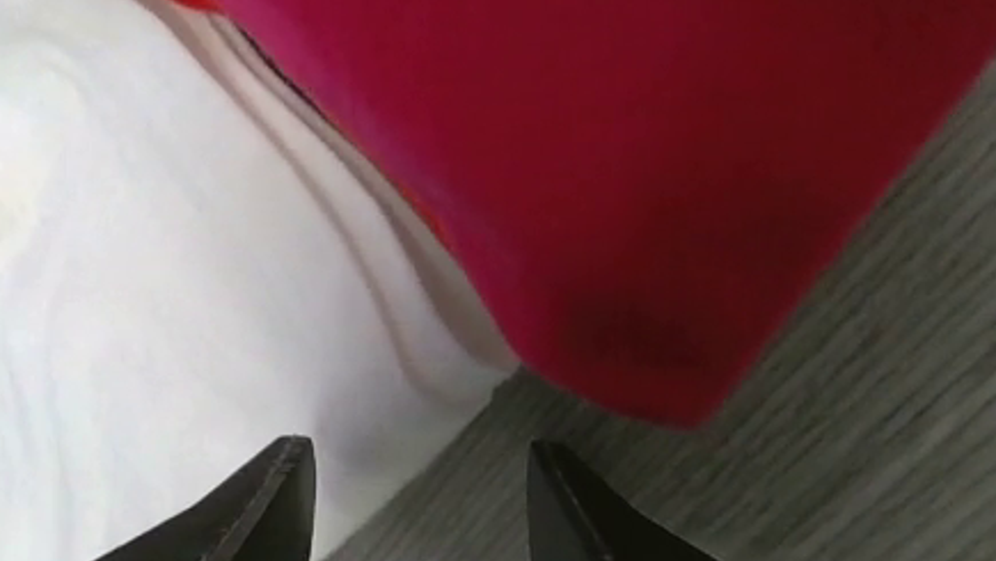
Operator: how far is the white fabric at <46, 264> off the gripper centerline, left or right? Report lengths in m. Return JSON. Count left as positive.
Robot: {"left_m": 0.083}
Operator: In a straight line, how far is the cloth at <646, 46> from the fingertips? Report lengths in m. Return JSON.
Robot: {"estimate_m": 0.098}
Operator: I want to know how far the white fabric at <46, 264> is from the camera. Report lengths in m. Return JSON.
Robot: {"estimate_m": 0.198}
